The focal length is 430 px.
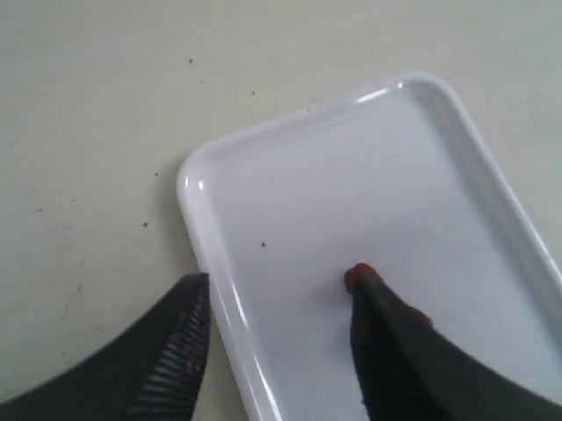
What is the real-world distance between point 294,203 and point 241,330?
0.084 meters

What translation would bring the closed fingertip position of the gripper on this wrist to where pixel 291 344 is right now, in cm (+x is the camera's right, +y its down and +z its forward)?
(0.5, 5.8, 13.5)

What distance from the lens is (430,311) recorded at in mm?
256

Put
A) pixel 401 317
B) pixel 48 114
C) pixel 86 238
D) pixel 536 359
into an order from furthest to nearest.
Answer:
pixel 48 114 → pixel 86 238 → pixel 536 359 → pixel 401 317

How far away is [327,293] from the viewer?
26.2 centimetres

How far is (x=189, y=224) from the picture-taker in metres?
0.269

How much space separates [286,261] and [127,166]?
0.407 feet

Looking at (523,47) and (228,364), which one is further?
(523,47)

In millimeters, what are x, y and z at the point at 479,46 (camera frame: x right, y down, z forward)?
(140, -101, 306)

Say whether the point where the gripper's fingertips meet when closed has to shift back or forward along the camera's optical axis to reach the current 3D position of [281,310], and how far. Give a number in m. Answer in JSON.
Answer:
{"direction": "forward", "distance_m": 0.140}

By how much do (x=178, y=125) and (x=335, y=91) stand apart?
11.0cm

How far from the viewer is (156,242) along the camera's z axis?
0.275 meters

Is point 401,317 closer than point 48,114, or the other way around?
point 401,317

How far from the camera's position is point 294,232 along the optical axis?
273 mm

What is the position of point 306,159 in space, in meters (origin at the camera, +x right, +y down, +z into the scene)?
(0.018, -0.021, 0.285)

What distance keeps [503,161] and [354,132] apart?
0.317ft

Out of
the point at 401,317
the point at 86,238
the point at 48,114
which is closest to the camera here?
the point at 401,317

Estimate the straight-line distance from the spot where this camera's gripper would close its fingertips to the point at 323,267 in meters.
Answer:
0.149

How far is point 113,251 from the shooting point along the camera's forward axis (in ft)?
0.899

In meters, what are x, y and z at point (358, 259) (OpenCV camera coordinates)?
(0.049, 0.042, 0.266)

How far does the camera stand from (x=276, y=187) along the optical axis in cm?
28.1

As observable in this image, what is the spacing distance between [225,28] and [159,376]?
11.27 inches

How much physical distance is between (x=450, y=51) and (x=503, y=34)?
0.131 ft

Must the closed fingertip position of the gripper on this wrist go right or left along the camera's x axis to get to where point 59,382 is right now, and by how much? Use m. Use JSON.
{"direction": "left", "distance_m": 0.036}

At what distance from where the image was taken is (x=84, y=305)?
0.870 ft

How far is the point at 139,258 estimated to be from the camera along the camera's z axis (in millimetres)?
272

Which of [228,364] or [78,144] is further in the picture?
[78,144]
